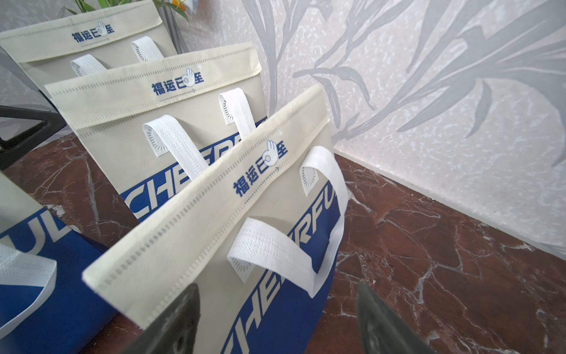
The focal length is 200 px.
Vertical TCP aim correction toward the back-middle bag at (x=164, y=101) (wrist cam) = up
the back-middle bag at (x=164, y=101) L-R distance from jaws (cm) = 11.4 to the left
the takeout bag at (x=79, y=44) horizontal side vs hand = left
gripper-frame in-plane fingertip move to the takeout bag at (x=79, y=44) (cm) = 27.3 to the left; 11.9 up
